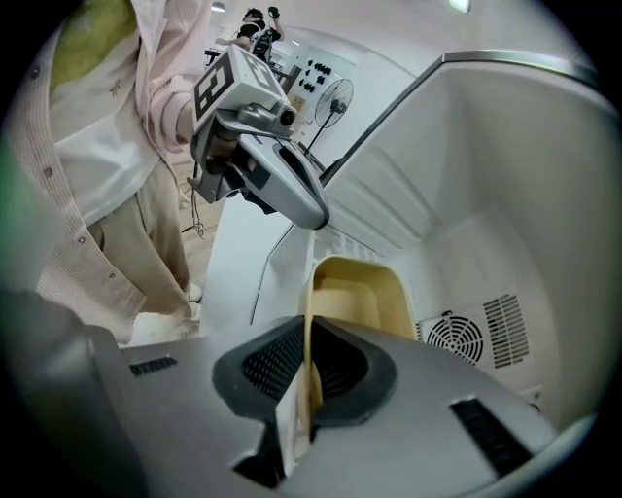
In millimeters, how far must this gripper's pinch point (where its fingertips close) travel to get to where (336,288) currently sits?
54

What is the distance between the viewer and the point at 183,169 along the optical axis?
3.811ft

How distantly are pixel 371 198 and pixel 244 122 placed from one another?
16.3cm

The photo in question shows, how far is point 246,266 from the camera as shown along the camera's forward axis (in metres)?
0.341

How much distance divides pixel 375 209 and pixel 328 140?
8.288ft

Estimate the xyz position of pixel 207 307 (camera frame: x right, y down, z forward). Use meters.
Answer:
(-0.219, 0.130, 0.256)

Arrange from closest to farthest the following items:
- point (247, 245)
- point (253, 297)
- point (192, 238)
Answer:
point (253, 297) < point (247, 245) < point (192, 238)

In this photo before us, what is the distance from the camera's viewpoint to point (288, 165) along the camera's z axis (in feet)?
0.422

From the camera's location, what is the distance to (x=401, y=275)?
25.0 cm

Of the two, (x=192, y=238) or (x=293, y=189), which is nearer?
(x=293, y=189)

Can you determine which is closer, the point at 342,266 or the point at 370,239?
the point at 342,266

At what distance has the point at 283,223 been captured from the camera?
1.516ft

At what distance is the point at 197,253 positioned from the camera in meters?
0.937

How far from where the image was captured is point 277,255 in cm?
31.1

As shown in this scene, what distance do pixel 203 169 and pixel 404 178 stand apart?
0.214 m

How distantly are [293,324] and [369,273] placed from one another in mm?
97

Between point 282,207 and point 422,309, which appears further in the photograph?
point 422,309

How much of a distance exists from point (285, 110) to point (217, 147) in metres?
0.079

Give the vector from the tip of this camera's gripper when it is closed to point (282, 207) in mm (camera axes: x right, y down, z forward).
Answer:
(-20, -88, 23)

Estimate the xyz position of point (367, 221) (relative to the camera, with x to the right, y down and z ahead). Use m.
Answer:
(0.083, -0.037, 0.206)

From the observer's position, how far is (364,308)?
14.4cm

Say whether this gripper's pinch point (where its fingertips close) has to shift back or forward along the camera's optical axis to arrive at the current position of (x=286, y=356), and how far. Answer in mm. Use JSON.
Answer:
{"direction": "back", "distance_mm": 29}

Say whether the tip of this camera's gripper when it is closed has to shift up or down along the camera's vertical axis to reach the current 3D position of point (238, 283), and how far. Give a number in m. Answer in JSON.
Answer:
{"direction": "down", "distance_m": 0.034}

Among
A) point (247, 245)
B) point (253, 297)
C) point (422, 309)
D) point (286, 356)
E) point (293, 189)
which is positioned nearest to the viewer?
point (286, 356)

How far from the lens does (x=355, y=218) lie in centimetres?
20.5

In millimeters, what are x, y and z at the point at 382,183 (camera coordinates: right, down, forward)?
(84, -74, 156)

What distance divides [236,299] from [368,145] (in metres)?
0.358
